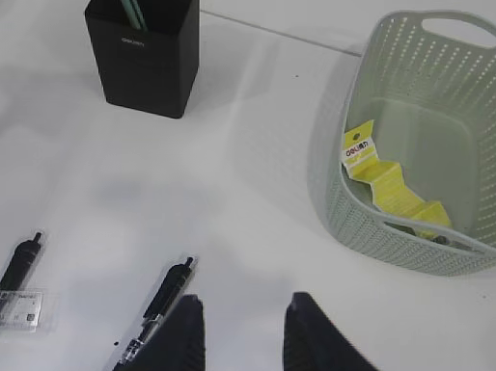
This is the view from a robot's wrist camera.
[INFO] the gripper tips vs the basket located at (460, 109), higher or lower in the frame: lower
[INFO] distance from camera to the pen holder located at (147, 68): 39.3 centimeters
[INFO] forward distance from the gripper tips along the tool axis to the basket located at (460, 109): 35.5 centimeters
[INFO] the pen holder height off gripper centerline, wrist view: 1.6 centimeters up
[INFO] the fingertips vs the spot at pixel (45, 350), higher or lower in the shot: higher
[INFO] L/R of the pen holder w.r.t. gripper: left
